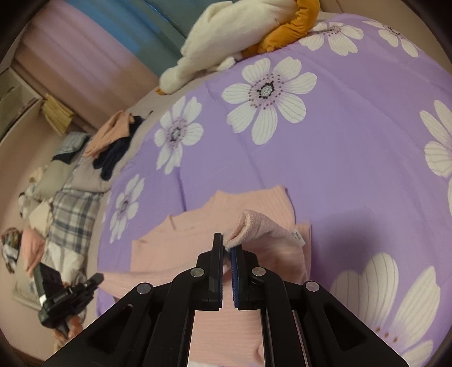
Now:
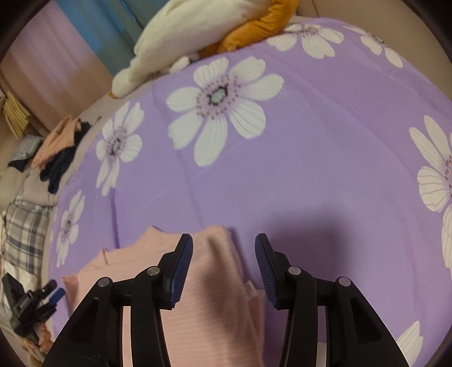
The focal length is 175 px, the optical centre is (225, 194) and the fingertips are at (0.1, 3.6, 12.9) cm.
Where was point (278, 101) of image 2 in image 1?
[314, 94]
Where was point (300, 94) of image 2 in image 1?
[330, 88]
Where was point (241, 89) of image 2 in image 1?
[284, 85]
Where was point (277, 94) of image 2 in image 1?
[313, 88]
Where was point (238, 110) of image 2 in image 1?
[284, 102]
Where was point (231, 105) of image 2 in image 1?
[278, 98]
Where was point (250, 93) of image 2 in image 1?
[292, 89]
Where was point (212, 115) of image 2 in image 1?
[263, 106]
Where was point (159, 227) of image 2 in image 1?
[225, 190]
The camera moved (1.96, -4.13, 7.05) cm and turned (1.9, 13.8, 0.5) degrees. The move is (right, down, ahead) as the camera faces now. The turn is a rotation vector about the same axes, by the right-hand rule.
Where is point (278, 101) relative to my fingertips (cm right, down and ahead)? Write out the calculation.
Match in image 1: (314, 94)
Lens distortion: too large to triangulate
Depth ~ 22.8 cm
Right of the camera ~ 8.0 cm
Down from the camera ~ -13.9 cm
From the fingertips = (right, down, depth) - fingertips = (8.0, -13.9, 22.8) - (0.1, 3.6, 12.9) = (7.9, -17.5, 9.9) cm
Would closing now pinch that exact spot? no
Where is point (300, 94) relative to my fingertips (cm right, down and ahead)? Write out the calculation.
Match in image 1: (330, 88)
Lens distortion: too large to triangulate
Depth ~ 21.7 cm
Right of the camera ~ 11.4 cm
Down from the camera ~ -15.2 cm
From the fingertips = (right, down, depth) - fingertips = (11.4, -15.2, 21.7) - (0.1, 3.6, 12.9) = (11.3, -18.8, 8.8) cm
Would closing now pinch that exact spot? no
